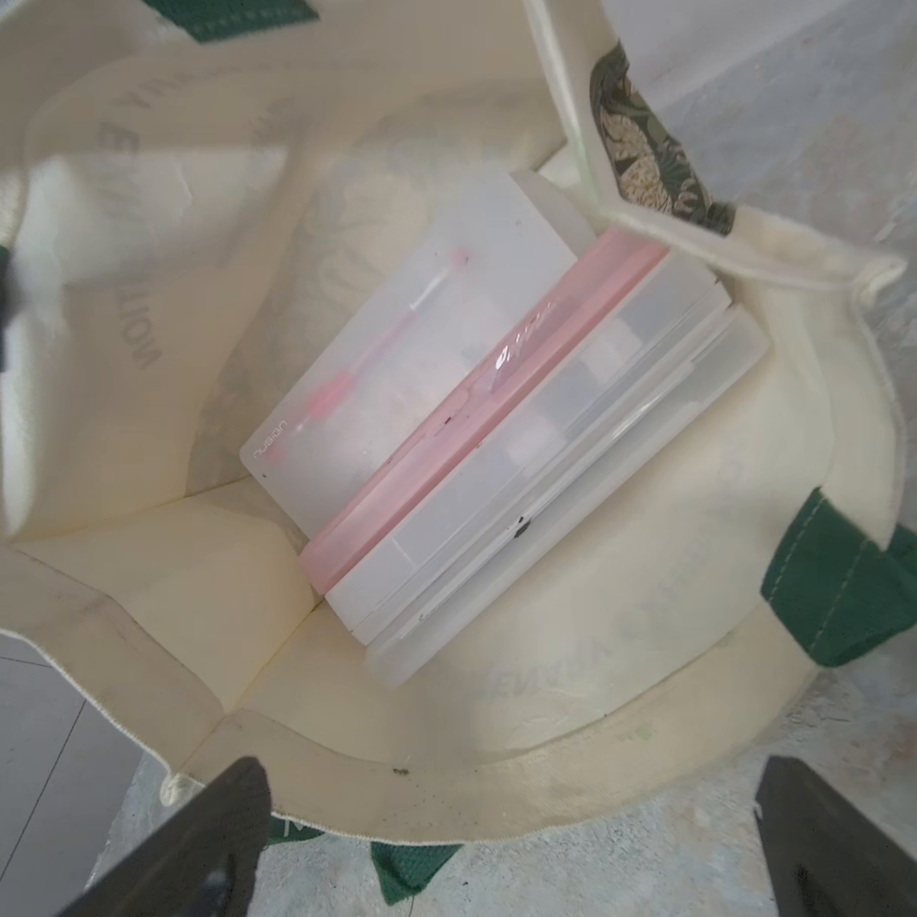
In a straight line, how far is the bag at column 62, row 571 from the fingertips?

21.5 centimeters in a straight line.

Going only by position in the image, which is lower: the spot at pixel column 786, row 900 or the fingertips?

The spot at pixel column 786, row 900 is lower in the image.

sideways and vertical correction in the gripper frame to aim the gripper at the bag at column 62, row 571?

It's 18.4 centimeters left and 3.5 centimeters down in the gripper's frame.

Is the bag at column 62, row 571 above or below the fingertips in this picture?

In the picture, the bag at column 62, row 571 is above the fingertips.

